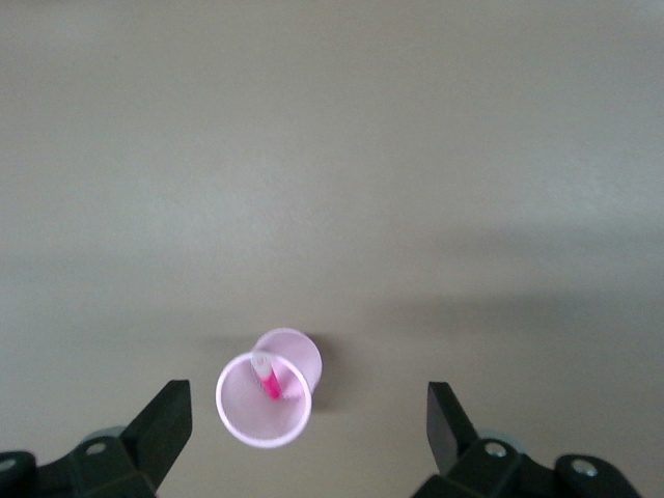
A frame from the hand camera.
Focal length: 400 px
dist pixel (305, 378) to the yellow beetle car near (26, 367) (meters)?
not in view
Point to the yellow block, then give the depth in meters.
not in view
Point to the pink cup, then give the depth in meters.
(264, 399), 0.447 metres
